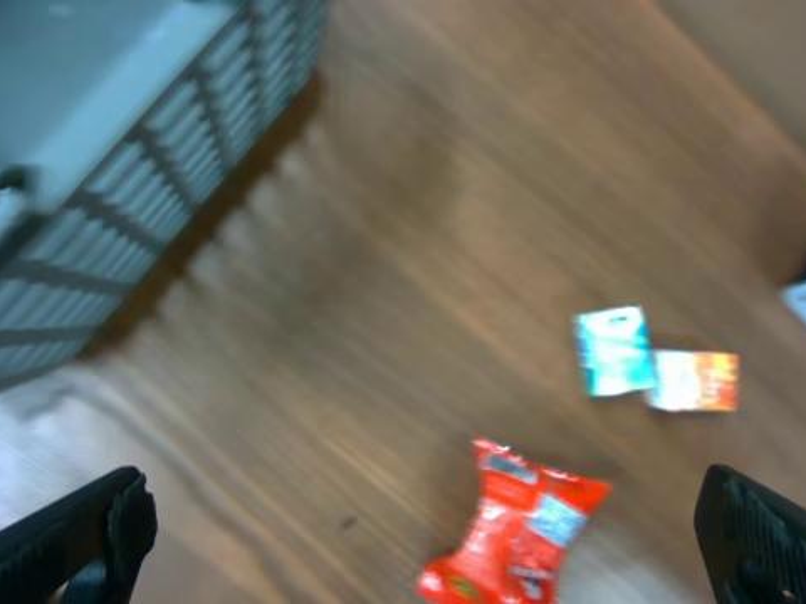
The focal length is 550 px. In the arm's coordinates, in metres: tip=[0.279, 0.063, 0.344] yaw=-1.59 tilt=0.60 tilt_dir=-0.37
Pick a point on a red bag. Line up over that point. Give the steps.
Red bag: pixel (538, 502)
Where the gripper would land: (324, 388)
Error right in the picture: about 0.168 m
Error up in the picture: about -0.089 m
Picture right, in the arm's axes = (cos(yaw), sin(yaw)) = (cos(-1.59), sin(-1.59)) = (-0.019, -1.000)
Picture up, in the arm's axes = (-sin(yaw), cos(yaw)) = (1.000, -0.019)
Move = error right * picture right + error up * picture up = 0.168 * (-0.019, -1.000) + (-0.089) * (1.000, -0.019) = (-0.092, -0.166) m
New position = tip + move = (0.279, 0.063) + (-0.092, -0.166) = (0.187, -0.103) m
Distance to move = sqrt((-0.092)^2 + (-0.166)^2) = 0.190 m
Already lined up (within 0.02 m)? 0.190 >= 0.02, so no
